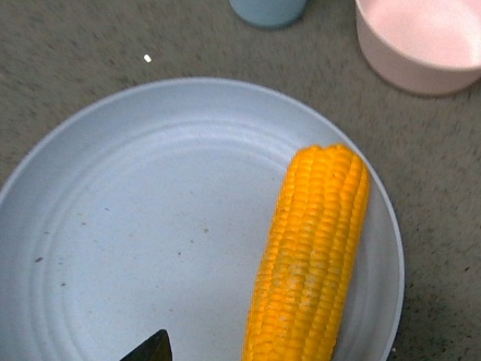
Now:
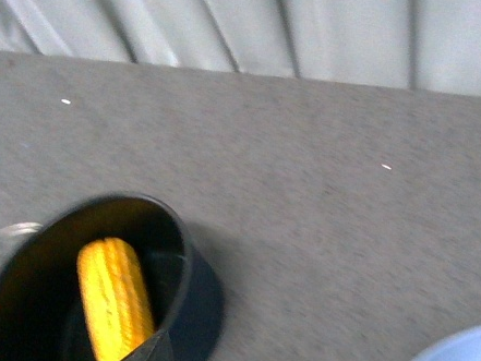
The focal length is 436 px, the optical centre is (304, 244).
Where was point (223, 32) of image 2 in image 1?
out of view
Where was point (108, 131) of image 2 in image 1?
out of view
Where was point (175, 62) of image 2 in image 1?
out of view
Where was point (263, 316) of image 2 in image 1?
out of view
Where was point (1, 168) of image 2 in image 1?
out of view
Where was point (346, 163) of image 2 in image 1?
out of view
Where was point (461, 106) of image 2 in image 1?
out of view
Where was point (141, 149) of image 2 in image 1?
out of view
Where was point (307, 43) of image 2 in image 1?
out of view
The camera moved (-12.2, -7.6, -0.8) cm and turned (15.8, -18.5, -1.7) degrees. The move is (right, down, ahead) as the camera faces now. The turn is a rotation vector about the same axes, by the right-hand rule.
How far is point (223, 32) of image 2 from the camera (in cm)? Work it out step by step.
In image 1: out of view, so can't triangulate
Estimated depth ≈ 51.3 cm
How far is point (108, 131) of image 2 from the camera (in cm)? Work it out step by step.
In image 1: out of view, so can't triangulate
Estimated depth ≈ 56.3 cm
